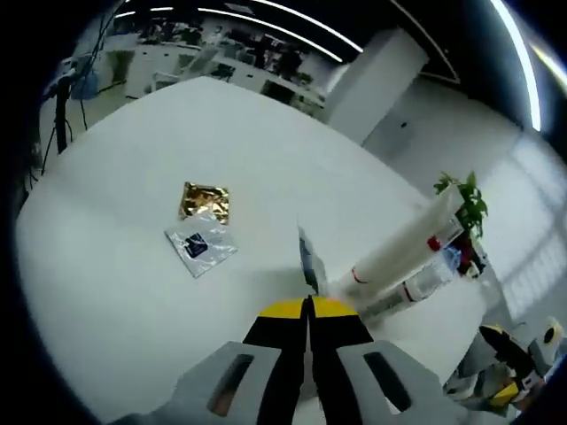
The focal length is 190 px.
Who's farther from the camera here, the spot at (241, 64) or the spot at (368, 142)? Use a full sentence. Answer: For the spot at (241, 64) versus the spot at (368, 142), the deeper object is the spot at (368, 142).
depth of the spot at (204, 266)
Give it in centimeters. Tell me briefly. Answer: The depth of the spot at (204, 266) is 16.3 centimeters.
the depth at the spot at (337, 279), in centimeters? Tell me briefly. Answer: The depth of the spot at (337, 279) is 24.5 centimeters.
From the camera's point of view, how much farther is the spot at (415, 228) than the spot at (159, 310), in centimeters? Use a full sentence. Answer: Along the optical axis, the spot at (415, 228) is offset behind the spot at (159, 310) by 4.9 centimeters.
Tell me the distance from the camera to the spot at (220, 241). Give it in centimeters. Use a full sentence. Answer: The range from the camera to the spot at (220, 241) is 19.1 centimeters.
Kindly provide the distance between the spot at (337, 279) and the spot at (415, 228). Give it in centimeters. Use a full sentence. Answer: distance from the spot at (337, 279) to the spot at (415, 228) is roughly 12.9 centimeters
